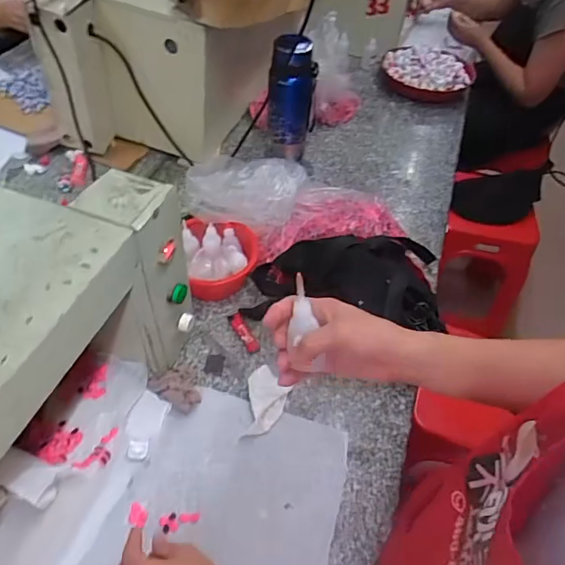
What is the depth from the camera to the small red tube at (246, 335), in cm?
75.5
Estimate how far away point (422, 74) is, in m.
1.26
